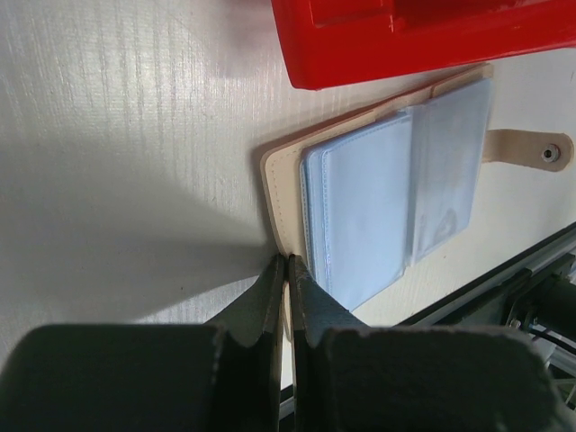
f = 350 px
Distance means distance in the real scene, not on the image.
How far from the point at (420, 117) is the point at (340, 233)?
2.7in.
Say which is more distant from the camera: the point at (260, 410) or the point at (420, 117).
The point at (420, 117).
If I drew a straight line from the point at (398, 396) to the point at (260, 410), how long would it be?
1.6in.
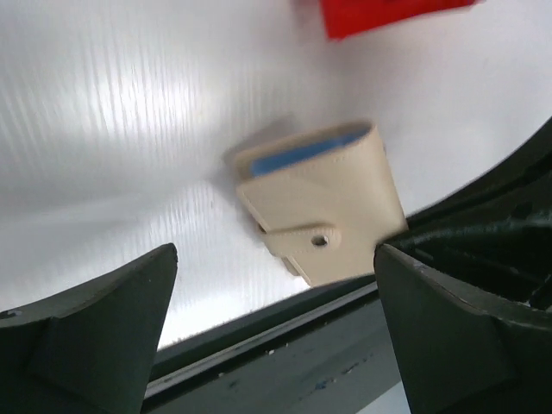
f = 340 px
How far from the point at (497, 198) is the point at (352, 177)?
2.8in.
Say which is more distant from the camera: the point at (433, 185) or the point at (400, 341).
The point at (433, 185).
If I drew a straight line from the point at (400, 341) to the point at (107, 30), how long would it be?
6.6in.
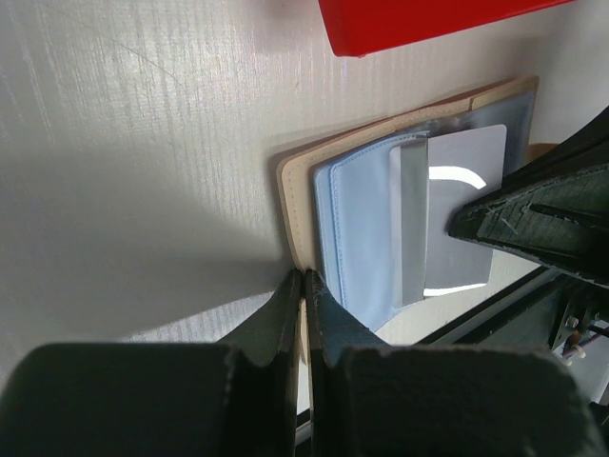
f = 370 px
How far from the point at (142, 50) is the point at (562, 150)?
6.8in.
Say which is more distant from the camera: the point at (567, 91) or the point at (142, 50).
The point at (567, 91).
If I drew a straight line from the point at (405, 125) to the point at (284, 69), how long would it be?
2.3in.
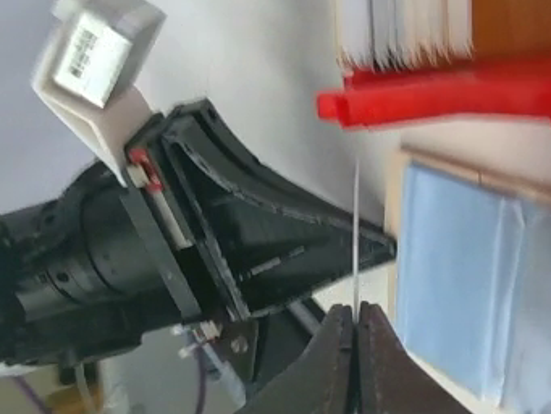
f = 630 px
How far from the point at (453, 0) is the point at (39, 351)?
9.8in.
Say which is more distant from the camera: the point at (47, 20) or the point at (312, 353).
The point at (47, 20).
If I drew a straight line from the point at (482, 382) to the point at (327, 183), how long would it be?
5.7in.
